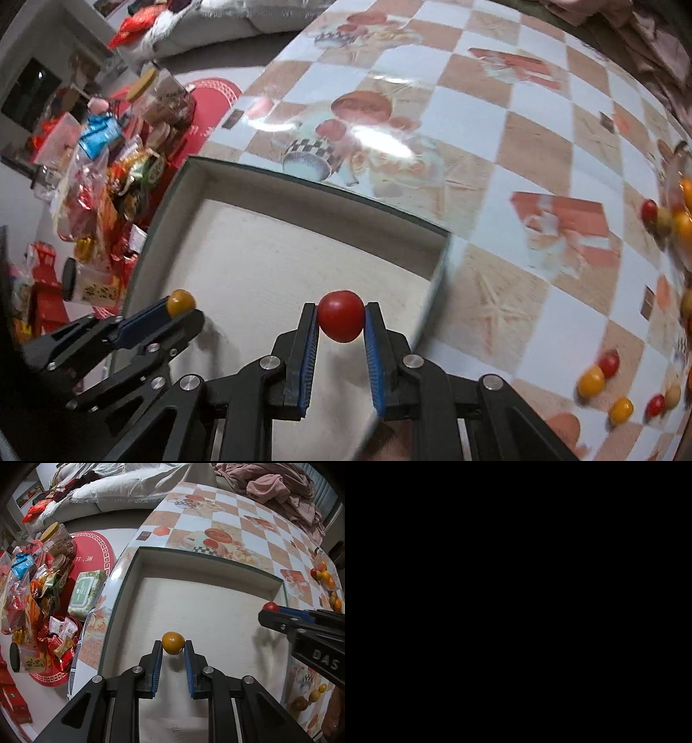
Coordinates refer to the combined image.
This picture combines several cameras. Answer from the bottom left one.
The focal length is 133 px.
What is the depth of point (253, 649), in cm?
14.2
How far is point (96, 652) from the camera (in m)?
0.143
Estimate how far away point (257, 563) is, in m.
0.189
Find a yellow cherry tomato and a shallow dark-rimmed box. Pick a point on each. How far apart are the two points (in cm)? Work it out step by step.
Yellow cherry tomato: at (173, 643), depth: about 11.2 cm
Shallow dark-rimmed box: at (206, 558), depth: about 15.1 cm
Gap in the image plane: about 10.1 cm
Depth gap = 15.1 - 11.2 = 3.9 cm
Distance = sqrt(gap in the image plane^2 + depth gap^2) = sqrt(10.1^2 + 3.9^2) = 10.8 cm
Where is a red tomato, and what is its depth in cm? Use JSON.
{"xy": [271, 606], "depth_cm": 11.9}
